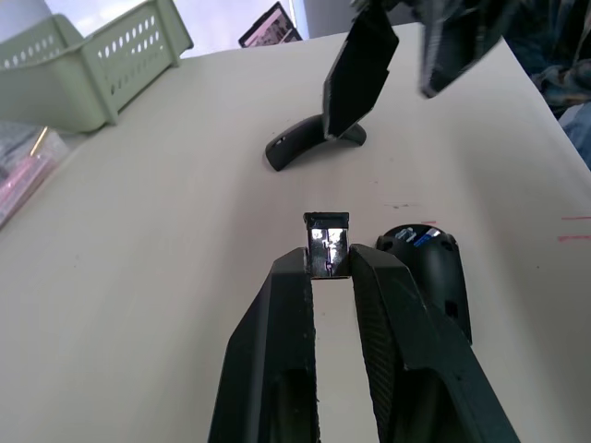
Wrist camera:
further back: the point at [526, 151] or the mouse cover at pixel [309, 140]:
mouse cover at pixel [309, 140]
point-to-point distance the receiver at pixel [328, 242]–the mouse cover at pixel [309, 140] (cm):
29.4
3D dist the point at [467, 234] to the point at [344, 187] (cm):
11.4
the point at [392, 47] → the point at [30, 206] length (cm):
45.4
